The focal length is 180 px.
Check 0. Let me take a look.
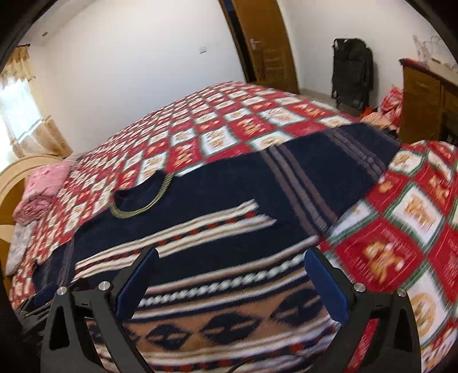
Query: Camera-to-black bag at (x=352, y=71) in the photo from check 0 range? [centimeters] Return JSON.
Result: {"result_cm": 109.4}
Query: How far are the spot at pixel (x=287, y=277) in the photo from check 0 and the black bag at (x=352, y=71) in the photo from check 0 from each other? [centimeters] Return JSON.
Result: {"result_cm": 200.0}
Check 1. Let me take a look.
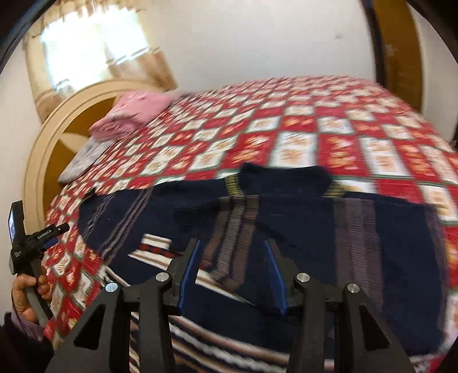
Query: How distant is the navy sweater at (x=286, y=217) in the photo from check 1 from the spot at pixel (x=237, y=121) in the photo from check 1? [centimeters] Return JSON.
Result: {"result_cm": 41.8}
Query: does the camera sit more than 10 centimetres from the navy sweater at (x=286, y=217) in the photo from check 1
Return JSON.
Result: {"result": true}
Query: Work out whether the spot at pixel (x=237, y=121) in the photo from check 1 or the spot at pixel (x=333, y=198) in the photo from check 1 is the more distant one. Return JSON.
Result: {"result": "spot at pixel (x=237, y=121) in the photo from check 1"}
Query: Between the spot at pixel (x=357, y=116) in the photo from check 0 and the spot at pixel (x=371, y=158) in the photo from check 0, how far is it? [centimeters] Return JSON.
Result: {"result_cm": 181.6}
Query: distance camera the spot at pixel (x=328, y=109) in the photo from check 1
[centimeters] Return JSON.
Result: {"result_cm": 42.8}
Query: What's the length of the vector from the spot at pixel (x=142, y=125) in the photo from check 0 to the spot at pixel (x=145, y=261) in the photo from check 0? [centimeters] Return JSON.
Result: {"result_cm": 113.3}
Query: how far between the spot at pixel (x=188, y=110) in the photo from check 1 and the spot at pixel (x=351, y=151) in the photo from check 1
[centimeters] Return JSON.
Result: {"result_cm": 83.7}
